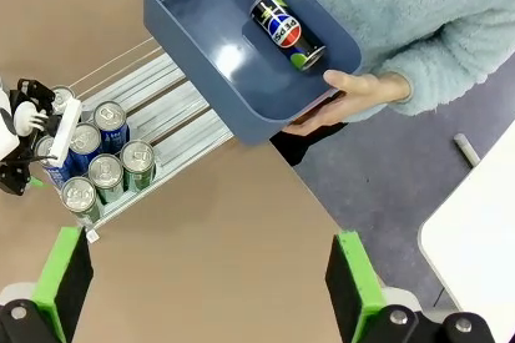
Quick check: width of the dark Pepsi can near column 303, row 49? No need to be exact.
5 cm
Tell me the distance from the viewpoint to the blue bin near column 197, row 18.
1) 71 cm
2) 127 cm
1) 71 cm
Can you tell how far the dark Pepsi can near column 303, row 49 is from the camera?
1) 67 cm
2) 144 cm
1) 67 cm
How long is the dark Pepsi can near column 303, row 49 at its longest point?
1) 4 cm
2) 23 cm
3) 7 cm
4) 13 cm
4) 13 cm
